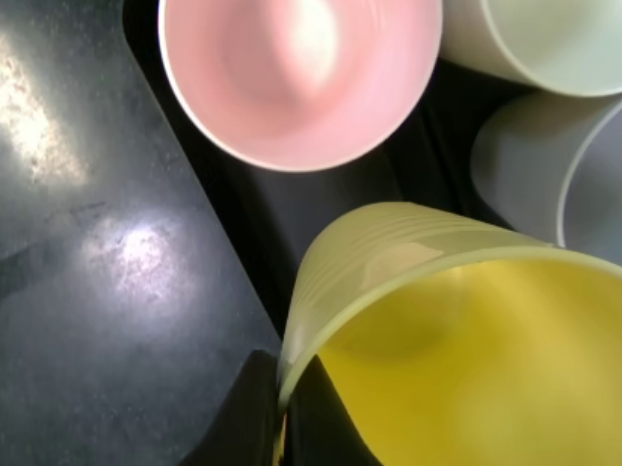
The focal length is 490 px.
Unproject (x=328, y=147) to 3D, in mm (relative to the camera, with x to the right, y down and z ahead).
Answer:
(5, -26, 147)

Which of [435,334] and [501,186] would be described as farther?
[501,186]

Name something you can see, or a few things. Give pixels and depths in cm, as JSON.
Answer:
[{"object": "tray", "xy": [222, 217], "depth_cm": 22.7}, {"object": "pink cup", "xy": [296, 52], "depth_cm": 19.9}, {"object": "yellow cup", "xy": [508, 368], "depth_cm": 14.0}]

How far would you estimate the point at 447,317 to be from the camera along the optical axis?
0.162m

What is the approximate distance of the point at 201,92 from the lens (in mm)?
135

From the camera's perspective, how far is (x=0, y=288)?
21.6 centimetres

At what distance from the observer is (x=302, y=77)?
0.658 ft

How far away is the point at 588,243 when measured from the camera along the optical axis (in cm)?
20.2

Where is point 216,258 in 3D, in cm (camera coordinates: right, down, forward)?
(-4.6, 1.2, 23.3)

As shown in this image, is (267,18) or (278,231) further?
(278,231)

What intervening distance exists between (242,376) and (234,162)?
148 millimetres

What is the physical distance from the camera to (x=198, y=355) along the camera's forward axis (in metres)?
0.244

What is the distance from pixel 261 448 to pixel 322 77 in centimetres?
16.4

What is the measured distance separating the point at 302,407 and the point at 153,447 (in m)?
0.216

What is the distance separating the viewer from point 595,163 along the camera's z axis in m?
0.198

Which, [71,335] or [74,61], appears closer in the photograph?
[74,61]

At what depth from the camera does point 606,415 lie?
11.5cm

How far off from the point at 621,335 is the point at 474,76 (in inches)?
5.73
